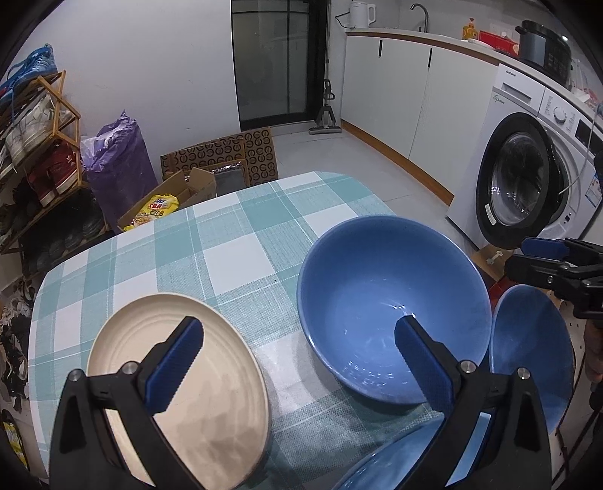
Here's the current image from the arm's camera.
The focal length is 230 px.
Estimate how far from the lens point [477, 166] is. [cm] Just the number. 72.5
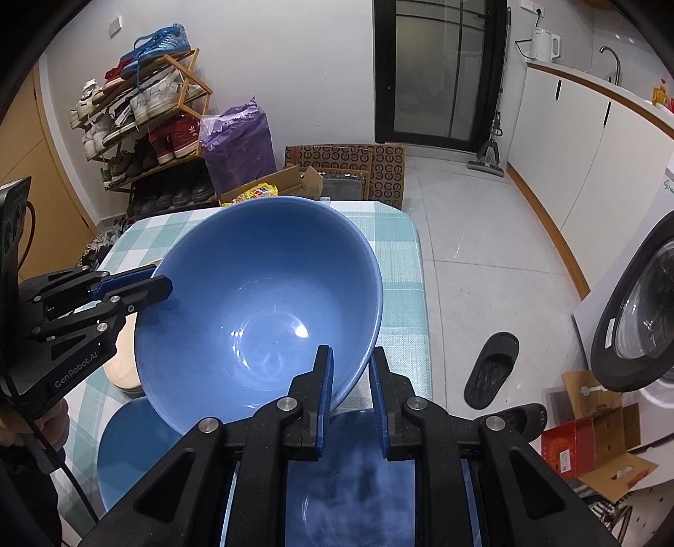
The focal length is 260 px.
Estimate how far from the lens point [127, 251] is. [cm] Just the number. 41.4
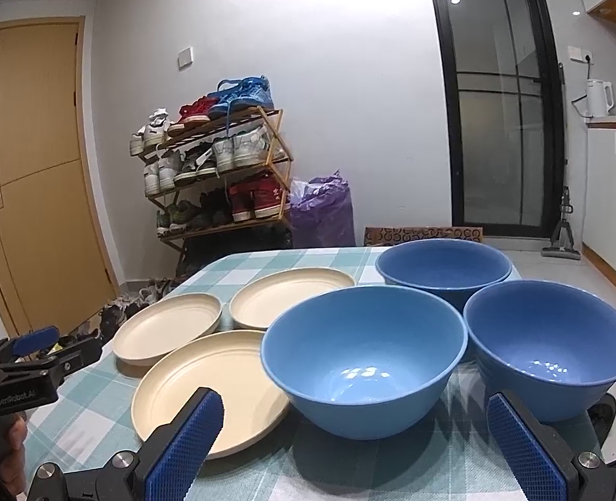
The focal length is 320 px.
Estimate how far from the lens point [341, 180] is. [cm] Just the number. 124.7
